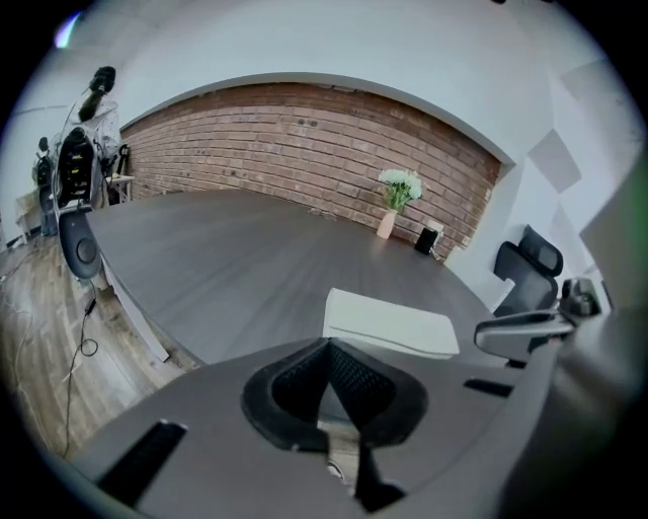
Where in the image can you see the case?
(390, 322)

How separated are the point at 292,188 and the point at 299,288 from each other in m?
0.74

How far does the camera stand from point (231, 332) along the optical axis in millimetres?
117

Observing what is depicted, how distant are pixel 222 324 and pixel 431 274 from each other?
0.52m

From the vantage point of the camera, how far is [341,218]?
0.76 meters

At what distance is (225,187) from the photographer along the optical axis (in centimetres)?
84.7

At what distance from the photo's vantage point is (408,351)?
0.13m

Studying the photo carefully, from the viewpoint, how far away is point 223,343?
0.11 meters

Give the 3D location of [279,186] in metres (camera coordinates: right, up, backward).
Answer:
(-0.256, 0.412, -0.791)

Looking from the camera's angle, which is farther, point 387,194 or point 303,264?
point 387,194

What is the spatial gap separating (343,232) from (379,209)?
353mm

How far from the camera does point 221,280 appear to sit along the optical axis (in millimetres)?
168

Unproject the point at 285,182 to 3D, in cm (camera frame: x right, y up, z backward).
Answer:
(-22.4, 42.3, -77.9)

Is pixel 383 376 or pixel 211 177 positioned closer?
pixel 383 376

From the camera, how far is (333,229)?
519mm

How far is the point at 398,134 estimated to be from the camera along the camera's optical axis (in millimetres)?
581

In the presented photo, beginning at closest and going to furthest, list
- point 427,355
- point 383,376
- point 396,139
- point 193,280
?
point 383,376 < point 427,355 < point 193,280 < point 396,139

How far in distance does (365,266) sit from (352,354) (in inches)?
9.93
